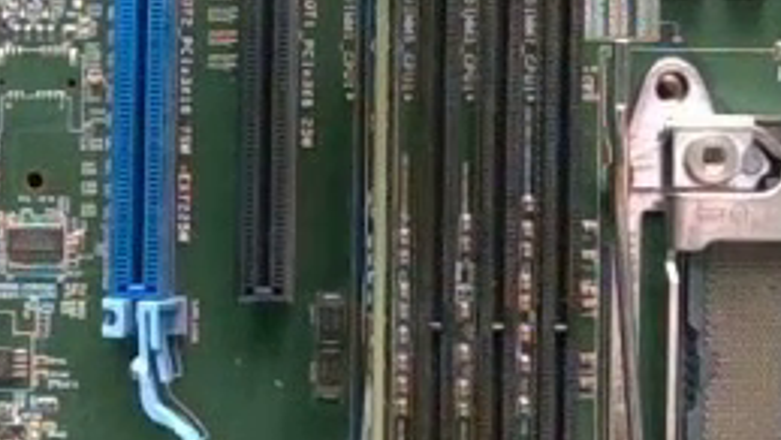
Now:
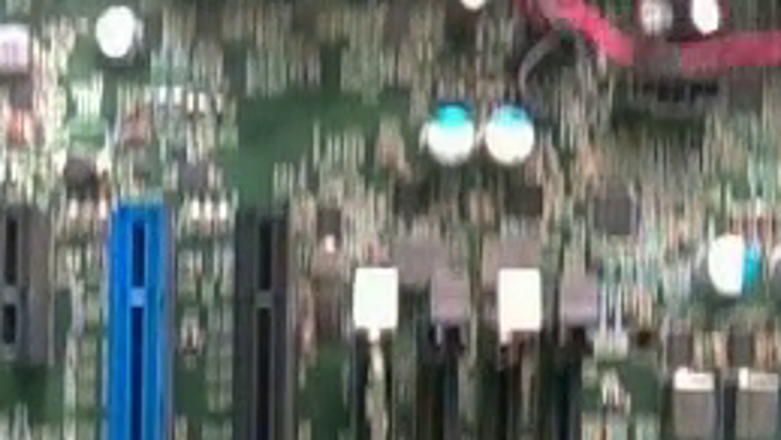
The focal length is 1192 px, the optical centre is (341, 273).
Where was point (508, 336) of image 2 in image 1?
out of view
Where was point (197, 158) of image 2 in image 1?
out of view
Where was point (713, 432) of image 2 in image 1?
out of view
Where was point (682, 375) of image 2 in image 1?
out of view
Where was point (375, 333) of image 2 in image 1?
out of view
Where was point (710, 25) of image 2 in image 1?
out of view
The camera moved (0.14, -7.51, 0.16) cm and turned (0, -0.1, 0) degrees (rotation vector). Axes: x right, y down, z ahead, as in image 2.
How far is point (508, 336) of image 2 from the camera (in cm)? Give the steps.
In image 1: out of view, so can't triangulate
Estimated depth ≈ 18.3 cm
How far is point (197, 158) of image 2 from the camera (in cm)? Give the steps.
In image 1: out of view, so can't triangulate
Estimated depth ≈ 20.1 cm
